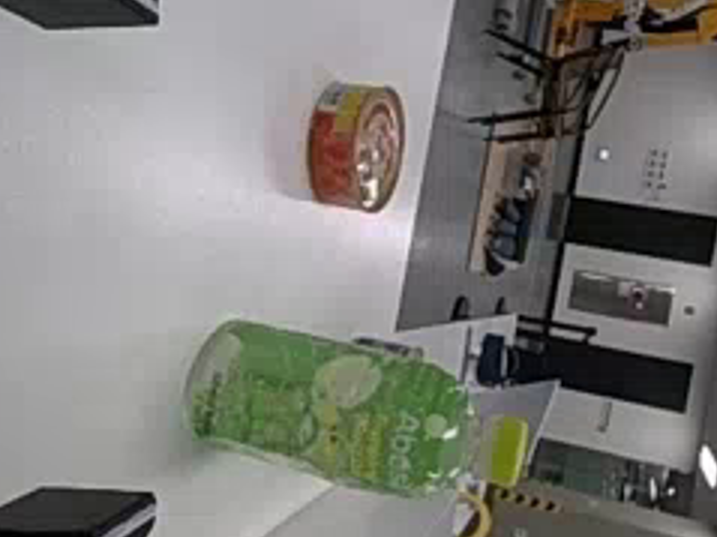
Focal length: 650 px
From where this photo was taken, how far away is the surface at (541, 520) in meters? 7.74
Can you tell how far the surface at (262, 250) is from the camera in meters? 0.37
Distance of the surface at (259, 523) from the lens in meters? 0.43
Give the depth of the surface at (595, 166) relative to the camera. (in meters) 10.35
For this image, is the surface at (574, 529) less than 13 m away from the camera? yes
Depth reading at the surface at (712, 202) in meters? 9.64
What's the distance from my viewpoint to the surface at (619, 229) in meters? 10.22
